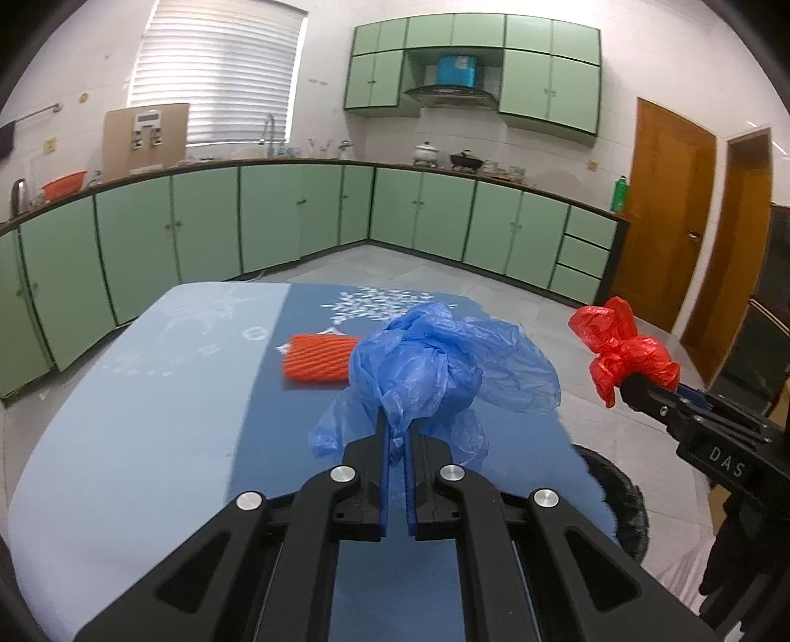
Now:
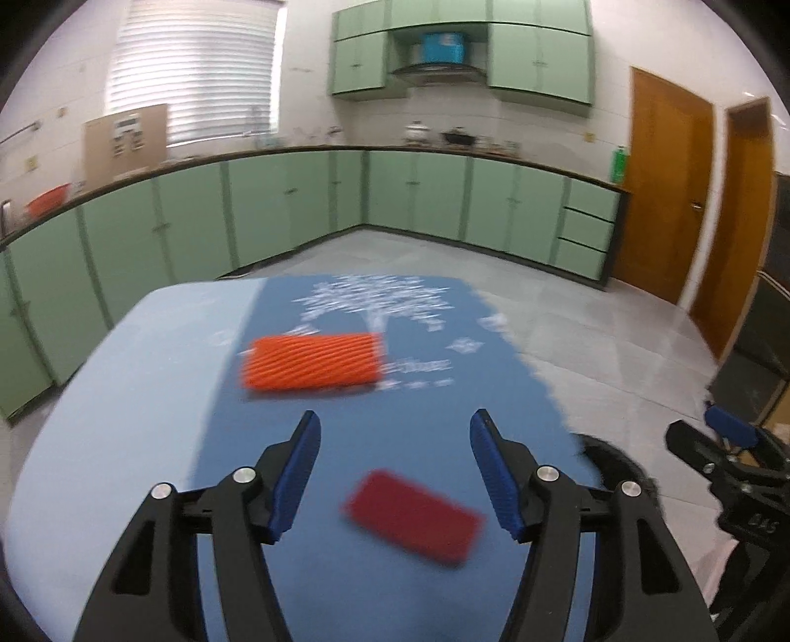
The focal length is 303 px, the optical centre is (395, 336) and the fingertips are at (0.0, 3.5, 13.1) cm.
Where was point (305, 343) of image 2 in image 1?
[340, 342]
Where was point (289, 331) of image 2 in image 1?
[323, 331]
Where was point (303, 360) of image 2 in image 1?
[340, 356]
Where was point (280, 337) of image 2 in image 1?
[317, 335]
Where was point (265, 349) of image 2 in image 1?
[303, 345]
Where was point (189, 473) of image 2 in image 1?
[234, 449]
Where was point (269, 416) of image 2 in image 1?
[309, 403]
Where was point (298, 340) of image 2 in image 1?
[335, 339]
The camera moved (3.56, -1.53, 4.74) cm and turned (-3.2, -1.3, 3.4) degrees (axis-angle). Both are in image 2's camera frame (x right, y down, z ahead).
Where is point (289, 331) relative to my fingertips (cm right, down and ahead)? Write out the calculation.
Match in image 1: (323, 331)
Lens distortion: small
Without the rotation = (323, 331) rotated by (3.2, 1.3, -3.4) degrees = (329, 318)
Parallax in x = 329 - 289 = 40 px
Pixels from centre = 329 - 395 = -66 px
Depth = (focal length * move right - pixels from centre * move ahead) / parallax = (303 * 3.56 - (-66) * 4.74) / 40 = (1078.68 - (-312.84)) / 40 = 1391.52 / 40 = 34.8 cm
Right of the camera ~ -12.8 cm
Down from the camera ~ -0.5 cm
Offset = (right, down, depth) - fingertips = (-12.8, -0.5, 34.8) - (0.0, 3.5, 13.1) = (-12.8, -4.0, 21.7) cm
Would the fingertips close on that exact spot? no
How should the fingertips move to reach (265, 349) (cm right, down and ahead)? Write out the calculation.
Match in image 1: (303, 345)
Lens distortion: too large to triangulate
Depth ~ 27.5 cm
Right of the camera ~ -12.6 cm
Down from the camera ~ 1.3 cm
Offset = (right, down, depth) - fingertips = (-12.6, 1.3, 27.5) - (0.0, 3.5, 13.1) = (-12.6, -2.2, 14.4) cm
Would the fingertips close on that exact spot? no
